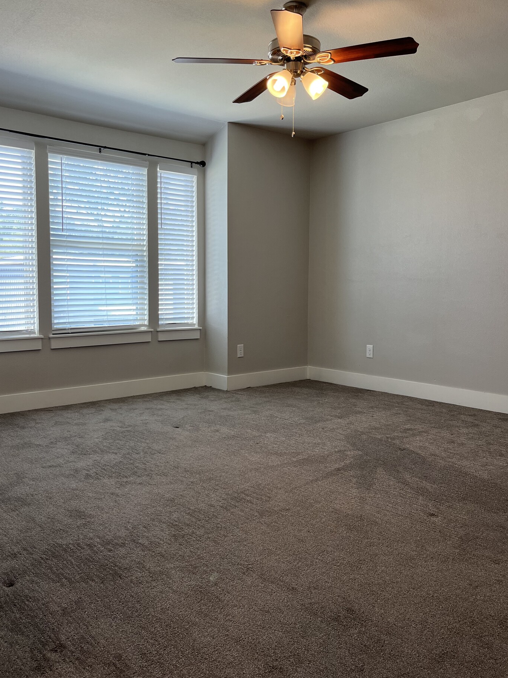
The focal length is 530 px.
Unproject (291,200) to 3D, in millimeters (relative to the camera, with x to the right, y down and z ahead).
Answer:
(403, -1481, 5663)

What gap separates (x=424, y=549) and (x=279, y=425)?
6.25 ft

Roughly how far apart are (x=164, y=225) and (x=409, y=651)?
4417mm

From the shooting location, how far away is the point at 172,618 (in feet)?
5.40

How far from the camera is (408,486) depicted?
109 inches

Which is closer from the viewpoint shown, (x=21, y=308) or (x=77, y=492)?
(x=77, y=492)

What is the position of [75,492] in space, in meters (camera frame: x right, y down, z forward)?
(-0.89, 0.77, 2.67)

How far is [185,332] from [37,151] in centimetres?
215

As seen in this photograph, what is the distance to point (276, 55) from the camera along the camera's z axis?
2.85 metres

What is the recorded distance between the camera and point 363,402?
4.78 m

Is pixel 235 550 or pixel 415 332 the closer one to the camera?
pixel 235 550

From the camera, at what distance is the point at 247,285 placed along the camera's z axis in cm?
536

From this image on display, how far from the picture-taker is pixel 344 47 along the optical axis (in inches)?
118

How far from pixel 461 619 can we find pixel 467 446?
1.96m

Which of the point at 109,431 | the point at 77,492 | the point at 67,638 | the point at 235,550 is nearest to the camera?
the point at 67,638

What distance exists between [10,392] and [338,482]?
2.91 metres

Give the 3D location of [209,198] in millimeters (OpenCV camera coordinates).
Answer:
(-460, -1435, 5397)

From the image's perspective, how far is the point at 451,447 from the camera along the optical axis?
3.46 m

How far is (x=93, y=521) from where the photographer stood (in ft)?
7.65

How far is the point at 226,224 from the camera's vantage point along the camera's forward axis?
516 centimetres

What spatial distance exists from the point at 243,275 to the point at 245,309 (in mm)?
344

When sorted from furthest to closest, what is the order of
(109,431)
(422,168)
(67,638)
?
1. (422,168)
2. (109,431)
3. (67,638)

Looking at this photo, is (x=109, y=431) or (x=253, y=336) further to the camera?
(x=253, y=336)
